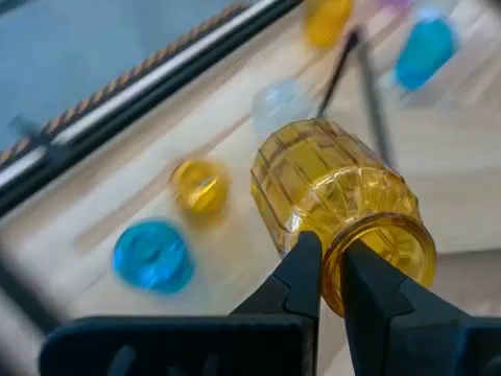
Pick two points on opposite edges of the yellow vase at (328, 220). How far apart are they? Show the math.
True size ≈ 5.0 cm
Opposite edges: (277, 246), (404, 182)
Apparent size = √((404 − 277)² + (246 − 182)²) = 142 px
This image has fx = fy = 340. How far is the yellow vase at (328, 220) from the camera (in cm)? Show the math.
Distance = focal length × true size ÷ apparent size = 340 × 5.0 ÷ 142 = 12.0 cm
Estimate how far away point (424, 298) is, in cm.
6.5
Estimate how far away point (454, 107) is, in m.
0.542
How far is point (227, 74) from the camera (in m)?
0.484
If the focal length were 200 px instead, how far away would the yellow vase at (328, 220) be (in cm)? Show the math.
Distance = focal length × true size ÷ apparent size = 200 × 5.0 ÷ 142 = 7.0 cm
